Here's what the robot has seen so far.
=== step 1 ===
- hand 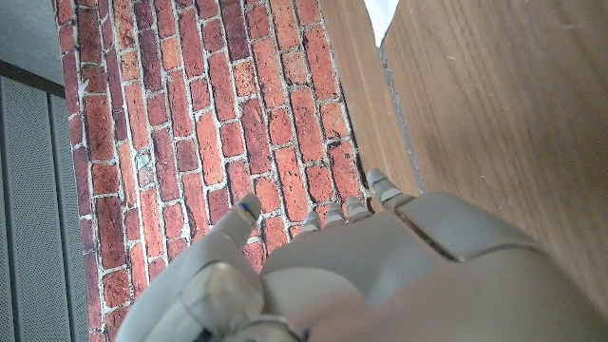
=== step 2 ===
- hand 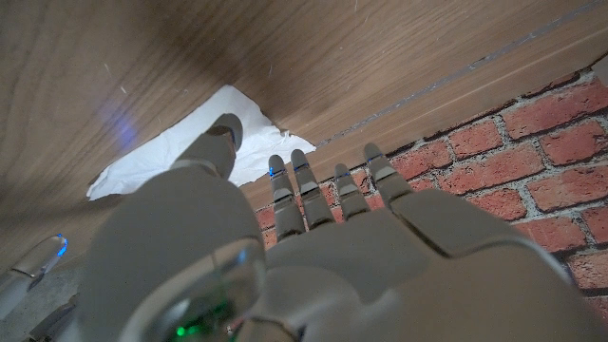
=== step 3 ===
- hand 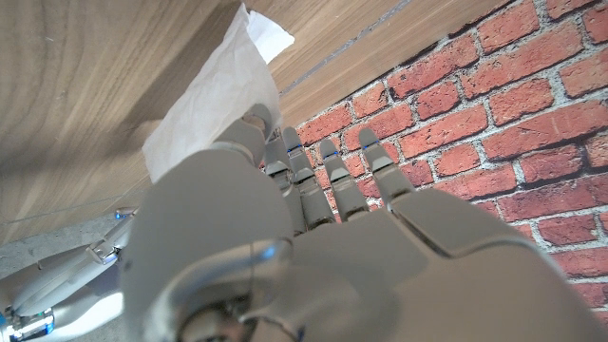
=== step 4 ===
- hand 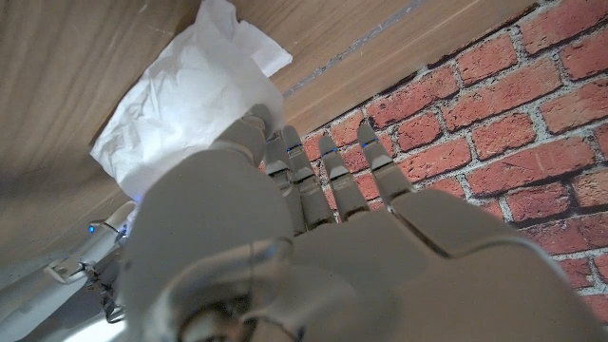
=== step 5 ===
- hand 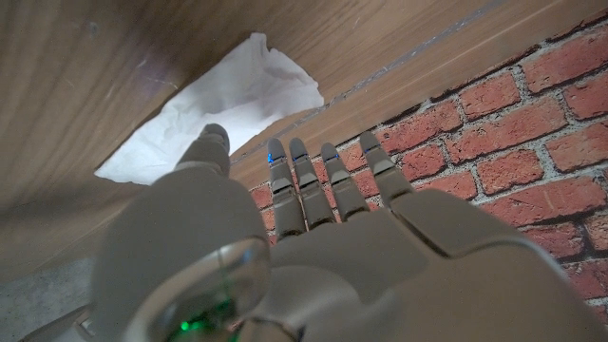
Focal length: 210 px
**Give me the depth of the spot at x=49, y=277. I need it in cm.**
61.3 centimetres.

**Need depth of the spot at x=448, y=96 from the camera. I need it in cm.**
43.2 centimetres.

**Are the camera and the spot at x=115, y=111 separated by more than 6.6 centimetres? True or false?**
True.

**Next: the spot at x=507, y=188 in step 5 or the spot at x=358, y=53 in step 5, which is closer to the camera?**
The spot at x=358, y=53 in step 5.

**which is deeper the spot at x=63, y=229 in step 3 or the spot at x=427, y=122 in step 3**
The spot at x=63, y=229 in step 3.

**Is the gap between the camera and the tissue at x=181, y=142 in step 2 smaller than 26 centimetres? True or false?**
True.

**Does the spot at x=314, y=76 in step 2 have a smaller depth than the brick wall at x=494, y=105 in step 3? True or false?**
True.

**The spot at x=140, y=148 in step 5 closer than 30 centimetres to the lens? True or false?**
True.

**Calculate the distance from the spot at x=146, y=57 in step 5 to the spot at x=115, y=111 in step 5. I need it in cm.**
5.0 centimetres.

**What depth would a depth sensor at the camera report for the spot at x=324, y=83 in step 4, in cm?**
30.9 centimetres.

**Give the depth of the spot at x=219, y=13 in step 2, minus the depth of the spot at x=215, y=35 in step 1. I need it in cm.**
-48.5 centimetres.

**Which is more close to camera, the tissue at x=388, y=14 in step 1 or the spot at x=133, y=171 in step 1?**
The tissue at x=388, y=14 in step 1.

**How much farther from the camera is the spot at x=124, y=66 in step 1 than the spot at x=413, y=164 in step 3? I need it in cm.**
9.1 centimetres.

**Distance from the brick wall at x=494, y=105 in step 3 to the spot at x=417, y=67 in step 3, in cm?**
17.5 centimetres.

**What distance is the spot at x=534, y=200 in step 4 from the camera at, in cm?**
40.5 centimetres.

